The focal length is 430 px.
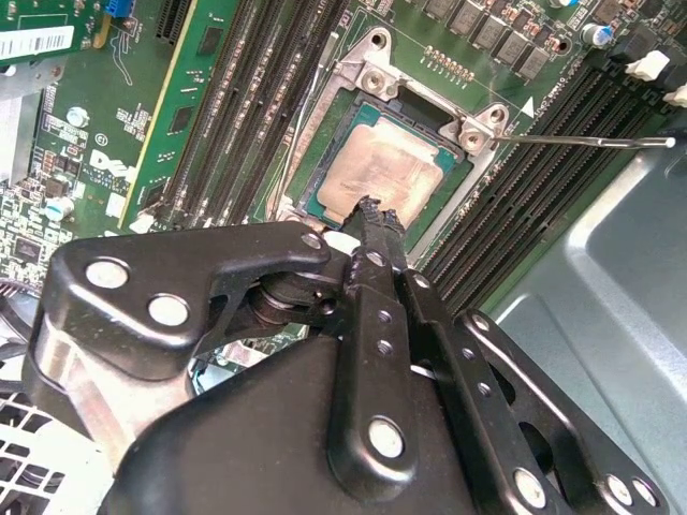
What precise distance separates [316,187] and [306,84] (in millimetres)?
42

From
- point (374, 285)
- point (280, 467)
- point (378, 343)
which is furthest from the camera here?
point (374, 285)

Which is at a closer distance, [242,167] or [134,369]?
[134,369]

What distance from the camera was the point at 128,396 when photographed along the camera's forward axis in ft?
0.201

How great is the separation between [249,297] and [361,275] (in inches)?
1.14

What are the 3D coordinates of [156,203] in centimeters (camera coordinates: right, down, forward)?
(-7.7, -2.2, 17.7)

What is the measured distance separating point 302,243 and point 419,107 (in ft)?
0.298

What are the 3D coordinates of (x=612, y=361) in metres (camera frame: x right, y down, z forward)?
(0.098, 0.038, 0.153)

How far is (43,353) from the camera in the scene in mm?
68

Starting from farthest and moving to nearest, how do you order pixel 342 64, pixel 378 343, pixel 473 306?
pixel 473 306 → pixel 342 64 → pixel 378 343

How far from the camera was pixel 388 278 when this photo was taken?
0.375 feet

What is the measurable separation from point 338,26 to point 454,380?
0.131m

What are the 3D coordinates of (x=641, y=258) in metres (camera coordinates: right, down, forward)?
(0.116, 0.001, 0.164)

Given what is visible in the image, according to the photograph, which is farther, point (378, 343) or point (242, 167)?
point (242, 167)

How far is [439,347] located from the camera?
9.4cm

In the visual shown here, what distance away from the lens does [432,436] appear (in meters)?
0.075

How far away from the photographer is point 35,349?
7.0 cm

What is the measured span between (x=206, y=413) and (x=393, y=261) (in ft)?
0.285

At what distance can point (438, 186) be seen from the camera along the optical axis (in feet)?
0.605

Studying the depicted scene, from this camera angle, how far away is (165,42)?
0.149 metres

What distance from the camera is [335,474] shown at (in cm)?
5.9

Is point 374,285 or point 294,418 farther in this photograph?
point 374,285

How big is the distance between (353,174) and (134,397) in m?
0.132
